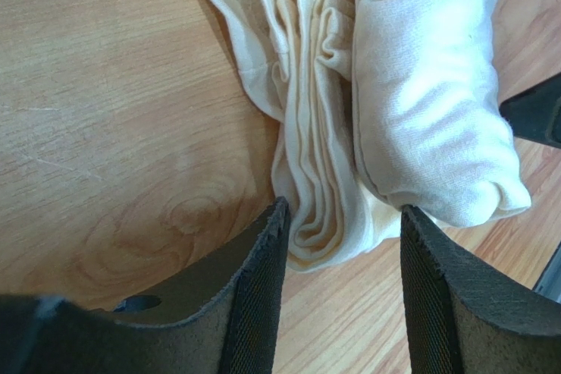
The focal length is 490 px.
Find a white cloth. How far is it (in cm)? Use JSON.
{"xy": [438, 163], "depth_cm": 12.7}
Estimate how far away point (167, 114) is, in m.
0.128
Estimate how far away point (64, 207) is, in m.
0.109
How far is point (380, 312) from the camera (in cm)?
19.9
